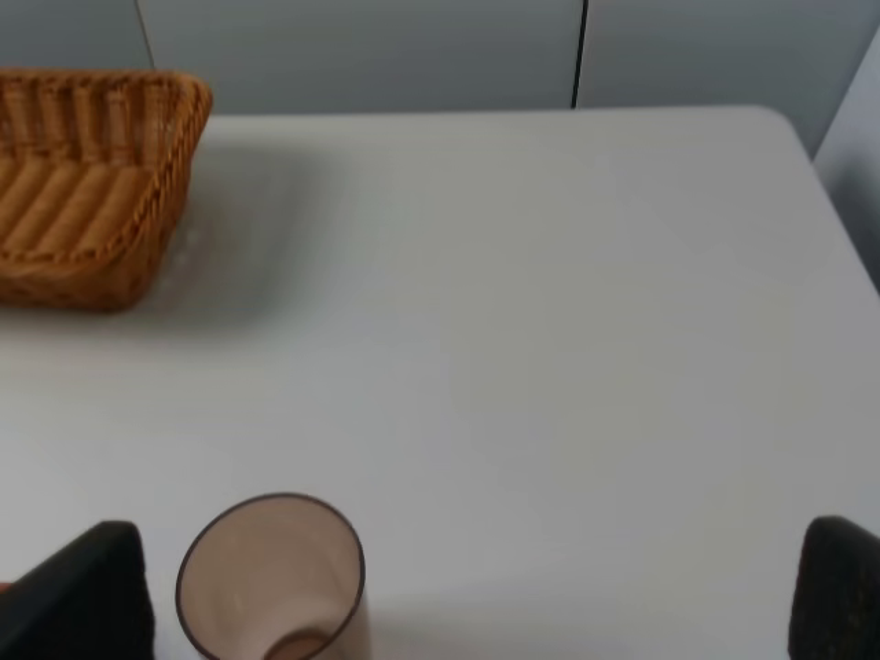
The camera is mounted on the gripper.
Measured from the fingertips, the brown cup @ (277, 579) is 0.258m away.
